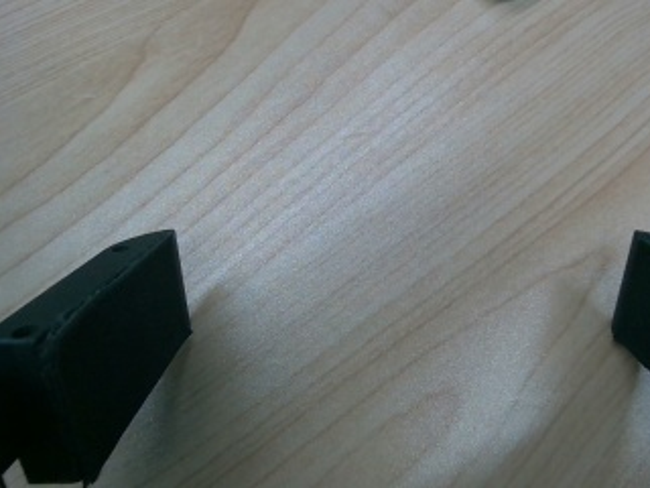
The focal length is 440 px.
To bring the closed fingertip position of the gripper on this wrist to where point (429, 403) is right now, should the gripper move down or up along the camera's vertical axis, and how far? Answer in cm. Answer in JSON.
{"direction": "down", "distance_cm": 3.0}

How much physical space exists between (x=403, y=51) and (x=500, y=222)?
0.06m

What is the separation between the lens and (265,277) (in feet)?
0.33

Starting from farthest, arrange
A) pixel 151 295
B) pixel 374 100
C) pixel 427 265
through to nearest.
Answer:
pixel 374 100 > pixel 427 265 > pixel 151 295

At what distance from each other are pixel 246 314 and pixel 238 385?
15 millimetres

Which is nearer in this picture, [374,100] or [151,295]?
[151,295]

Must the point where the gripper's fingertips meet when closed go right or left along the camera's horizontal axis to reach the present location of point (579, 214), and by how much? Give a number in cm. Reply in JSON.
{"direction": "right", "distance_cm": 4.2}

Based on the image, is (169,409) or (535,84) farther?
(535,84)

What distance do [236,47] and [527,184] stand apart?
0.09 m

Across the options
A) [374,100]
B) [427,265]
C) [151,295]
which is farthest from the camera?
[374,100]

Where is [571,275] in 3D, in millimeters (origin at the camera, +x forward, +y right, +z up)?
(95, 56, -7)

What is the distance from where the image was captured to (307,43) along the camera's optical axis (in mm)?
130

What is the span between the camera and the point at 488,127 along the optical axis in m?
0.11

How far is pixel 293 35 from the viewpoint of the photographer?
0.433ft

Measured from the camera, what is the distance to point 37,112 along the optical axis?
0.415ft

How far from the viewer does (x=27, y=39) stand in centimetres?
13.9

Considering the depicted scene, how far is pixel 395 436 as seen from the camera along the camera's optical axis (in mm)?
85

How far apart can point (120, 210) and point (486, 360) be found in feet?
0.30

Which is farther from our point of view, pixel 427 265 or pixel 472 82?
pixel 472 82

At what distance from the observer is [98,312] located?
2.48 inches

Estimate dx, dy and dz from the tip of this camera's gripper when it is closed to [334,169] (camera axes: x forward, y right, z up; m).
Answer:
(0.001, -0.017, 0.021)

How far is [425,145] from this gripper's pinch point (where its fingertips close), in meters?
0.03

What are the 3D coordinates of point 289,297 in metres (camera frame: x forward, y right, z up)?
(0.099, -0.008, -0.012)

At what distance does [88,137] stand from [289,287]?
70 millimetres

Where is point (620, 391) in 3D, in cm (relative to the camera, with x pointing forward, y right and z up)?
(8.4, 6.0, -3.0)

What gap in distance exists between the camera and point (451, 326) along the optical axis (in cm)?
9.3

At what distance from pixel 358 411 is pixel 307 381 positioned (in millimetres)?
12
